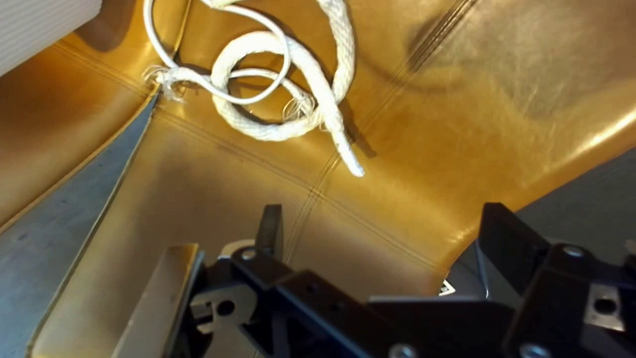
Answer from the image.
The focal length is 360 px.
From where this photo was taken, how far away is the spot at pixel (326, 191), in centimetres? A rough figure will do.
Around 45 cm.
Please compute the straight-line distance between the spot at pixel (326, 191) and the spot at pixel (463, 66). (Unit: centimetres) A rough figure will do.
The distance is about 21 cm.
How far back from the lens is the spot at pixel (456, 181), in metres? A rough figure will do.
I'd say 0.42 m.
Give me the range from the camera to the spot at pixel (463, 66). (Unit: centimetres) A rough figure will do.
The camera is 35 cm from the spot at pixel (463, 66).
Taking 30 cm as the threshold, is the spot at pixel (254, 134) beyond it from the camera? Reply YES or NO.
YES
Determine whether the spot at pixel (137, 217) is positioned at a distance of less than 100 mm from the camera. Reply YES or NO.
NO
